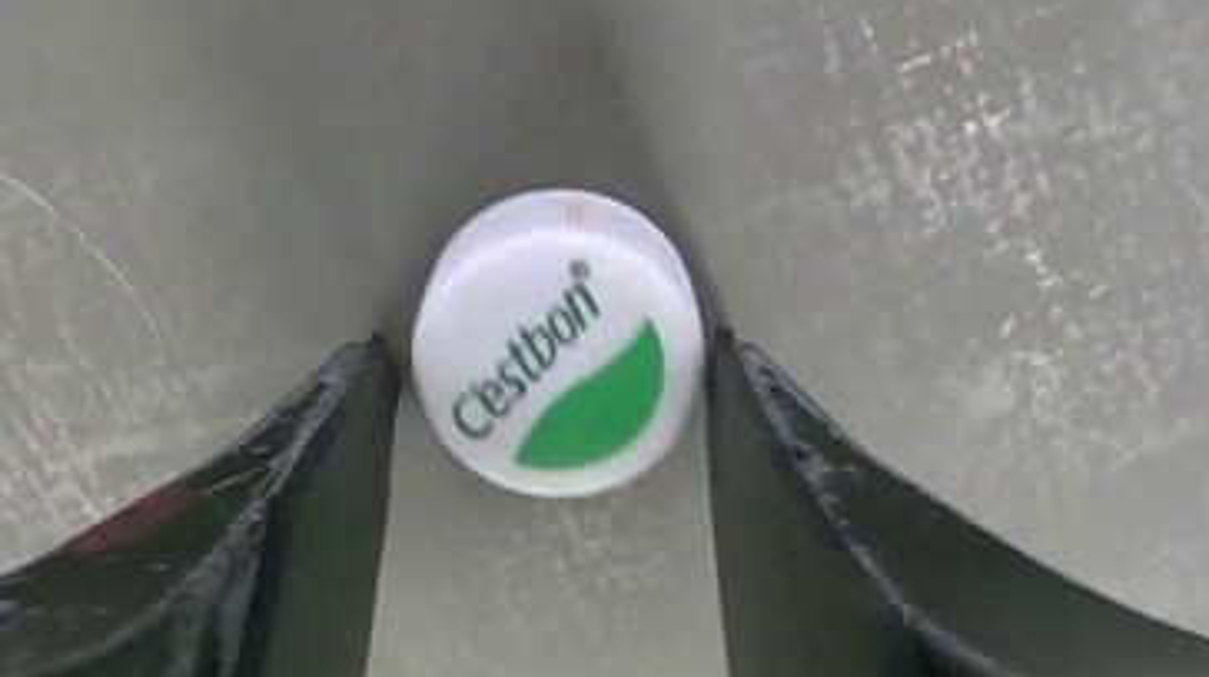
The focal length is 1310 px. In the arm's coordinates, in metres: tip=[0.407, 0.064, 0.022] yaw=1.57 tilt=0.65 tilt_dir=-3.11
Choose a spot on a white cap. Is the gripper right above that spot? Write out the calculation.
White cap: pixel (556, 340)
Where the gripper would land: (551, 366)
Offset right in the image ≈ 0.000 m
Offset up in the image ≈ 0.006 m
Image right, in the arm's axes = (cos(yaw), sin(yaw)) = (cos(1.57), sin(1.57)) = (0.001, 1.000)
Image up, in the arm's axes = (-sin(yaw), cos(yaw)) = (-1.000, 0.001)
Move = offset right × image right + offset up × image up = 0.000 × (0.001, 1.000) + 0.006 × (-1.000, 0.001) = (-0.006, 0.000) m
Target = tip + move = (0.407, 0.064) + (-0.006, 0.000) = (0.401, 0.064) m
Distance to move = √((-0.006)² + 0.000²) = 0.006 m
Lined up (within 0.02 m)? 0.006 < 0.02, so yes
